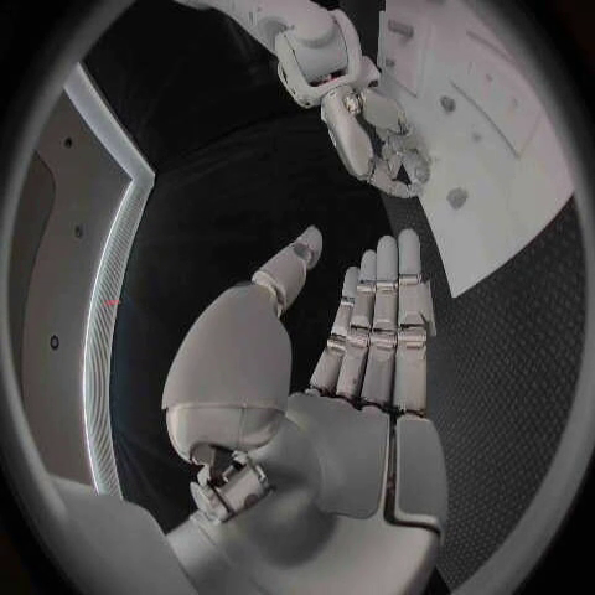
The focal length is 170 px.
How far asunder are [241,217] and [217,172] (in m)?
0.513

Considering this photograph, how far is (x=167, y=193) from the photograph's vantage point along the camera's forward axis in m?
1.265

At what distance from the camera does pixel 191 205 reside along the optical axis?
1114mm

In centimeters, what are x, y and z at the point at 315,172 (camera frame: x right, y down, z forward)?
(9.1, -59.0, 88.8)

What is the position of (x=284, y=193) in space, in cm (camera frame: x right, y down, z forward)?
(-8.8, -48.5, 90.8)

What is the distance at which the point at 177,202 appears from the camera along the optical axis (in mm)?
1178

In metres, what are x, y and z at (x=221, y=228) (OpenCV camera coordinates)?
(-0.497, -0.360, 0.980)

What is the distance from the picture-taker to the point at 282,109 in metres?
1.045

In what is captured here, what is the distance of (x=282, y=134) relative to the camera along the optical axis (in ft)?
3.362

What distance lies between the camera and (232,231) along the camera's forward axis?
0.953m

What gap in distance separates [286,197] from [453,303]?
2.948 ft

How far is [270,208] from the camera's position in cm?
91.3

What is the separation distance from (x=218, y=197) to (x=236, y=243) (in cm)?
39.6

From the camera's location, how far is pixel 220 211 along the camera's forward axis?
1.014 m

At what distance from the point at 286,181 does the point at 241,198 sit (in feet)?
1.019

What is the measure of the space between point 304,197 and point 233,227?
1.458ft

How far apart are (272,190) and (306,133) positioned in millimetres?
466

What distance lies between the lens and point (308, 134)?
974 mm
